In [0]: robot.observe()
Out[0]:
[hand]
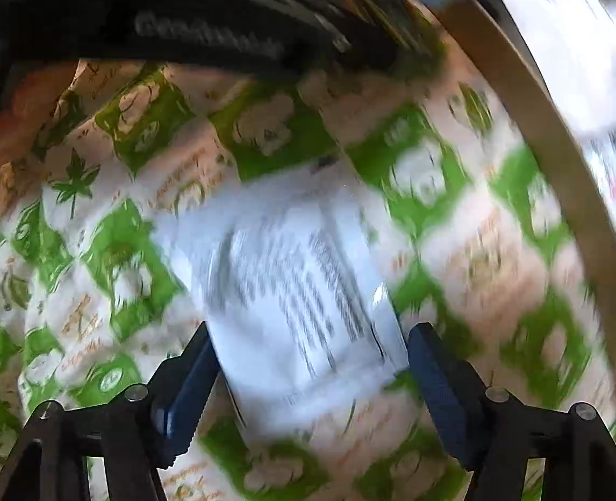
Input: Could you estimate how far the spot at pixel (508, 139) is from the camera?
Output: around 0.100 m
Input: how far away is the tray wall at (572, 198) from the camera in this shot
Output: around 0.090 m
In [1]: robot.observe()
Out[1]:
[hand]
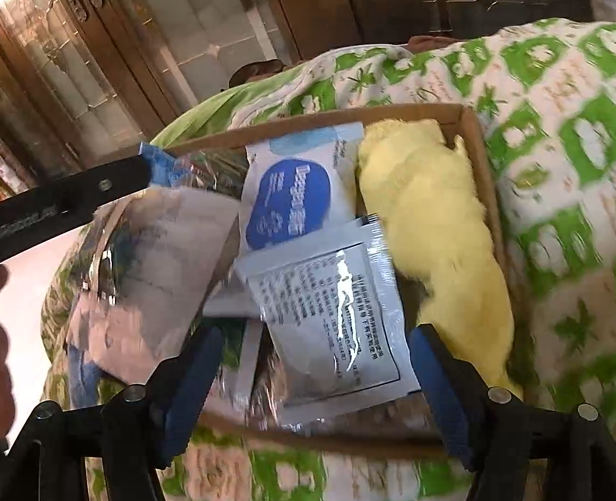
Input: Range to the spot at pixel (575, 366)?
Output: around 0.109 m
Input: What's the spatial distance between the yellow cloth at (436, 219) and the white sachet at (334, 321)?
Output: around 0.063 m
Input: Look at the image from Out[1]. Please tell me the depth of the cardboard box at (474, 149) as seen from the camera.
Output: around 0.168 m
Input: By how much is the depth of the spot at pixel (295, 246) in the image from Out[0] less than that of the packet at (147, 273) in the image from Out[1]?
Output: 0.092 m
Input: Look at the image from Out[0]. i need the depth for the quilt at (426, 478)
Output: around 0.090 m
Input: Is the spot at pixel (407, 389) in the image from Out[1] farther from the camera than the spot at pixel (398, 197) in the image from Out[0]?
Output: yes
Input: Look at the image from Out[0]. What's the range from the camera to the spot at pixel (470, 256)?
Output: around 0.096 m
